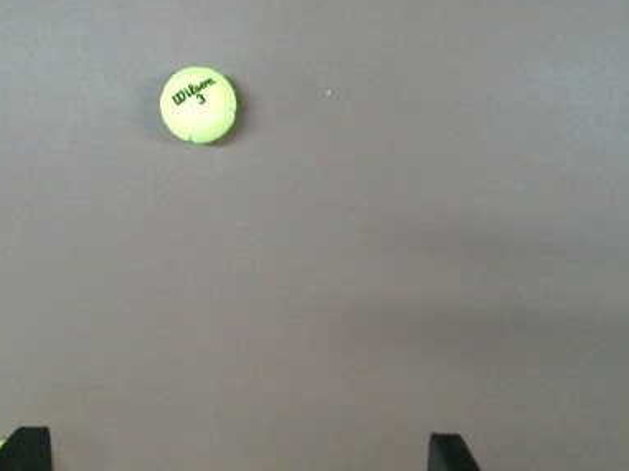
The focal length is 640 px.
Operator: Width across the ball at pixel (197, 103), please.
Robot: 66mm
